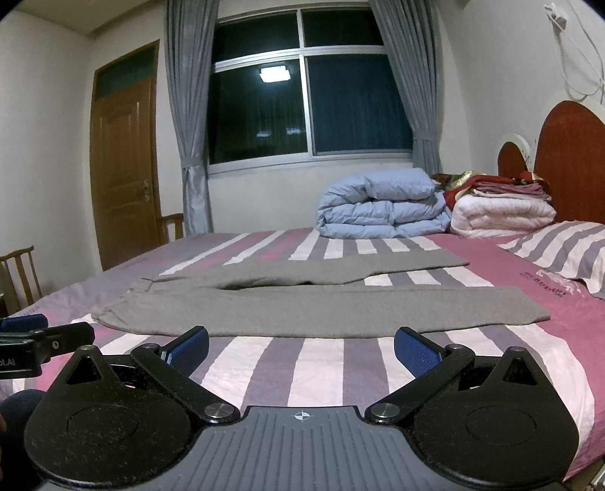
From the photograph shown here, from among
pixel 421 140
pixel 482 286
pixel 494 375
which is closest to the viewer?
pixel 494 375

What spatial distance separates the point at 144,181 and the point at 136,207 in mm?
228

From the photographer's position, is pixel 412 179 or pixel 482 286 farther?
pixel 412 179

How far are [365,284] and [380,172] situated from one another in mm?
633

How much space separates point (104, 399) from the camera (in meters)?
0.050

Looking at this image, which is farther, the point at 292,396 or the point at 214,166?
the point at 214,166

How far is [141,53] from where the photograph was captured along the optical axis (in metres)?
1.717

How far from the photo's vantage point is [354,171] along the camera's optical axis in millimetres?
1906

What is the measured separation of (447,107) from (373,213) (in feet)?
4.811

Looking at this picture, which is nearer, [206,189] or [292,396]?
[292,396]

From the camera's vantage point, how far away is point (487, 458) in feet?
0.113

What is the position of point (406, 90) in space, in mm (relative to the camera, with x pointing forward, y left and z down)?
(1645, -750, -1239)

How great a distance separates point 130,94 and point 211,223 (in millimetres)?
1431

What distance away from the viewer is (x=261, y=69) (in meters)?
1.820

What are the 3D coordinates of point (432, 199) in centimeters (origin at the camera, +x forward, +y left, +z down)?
(102.8, -52.8, -25.5)

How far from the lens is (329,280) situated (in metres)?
0.633

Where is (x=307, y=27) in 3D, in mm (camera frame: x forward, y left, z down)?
(1694, -47, -1930)

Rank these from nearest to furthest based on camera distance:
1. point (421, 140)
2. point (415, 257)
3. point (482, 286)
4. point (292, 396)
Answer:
point (292, 396), point (482, 286), point (415, 257), point (421, 140)

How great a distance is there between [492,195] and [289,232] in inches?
37.70

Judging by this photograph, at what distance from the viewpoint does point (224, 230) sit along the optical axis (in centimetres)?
205.0

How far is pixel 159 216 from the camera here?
6.624 ft

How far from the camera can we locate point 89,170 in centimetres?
193.3

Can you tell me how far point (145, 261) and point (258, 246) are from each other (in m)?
0.470
